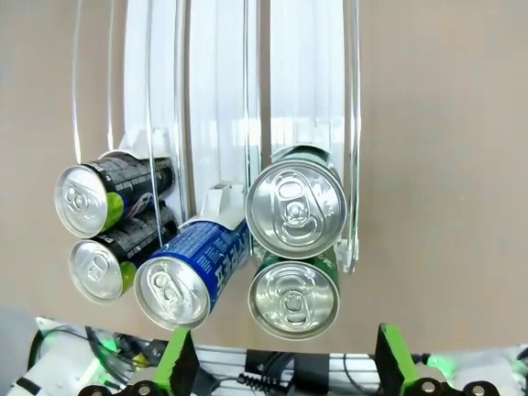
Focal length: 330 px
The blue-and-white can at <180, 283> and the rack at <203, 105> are 175 mm apart.
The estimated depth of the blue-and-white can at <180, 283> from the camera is 187 mm.
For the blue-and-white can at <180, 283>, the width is 45 mm.
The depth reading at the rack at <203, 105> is 284 mm.
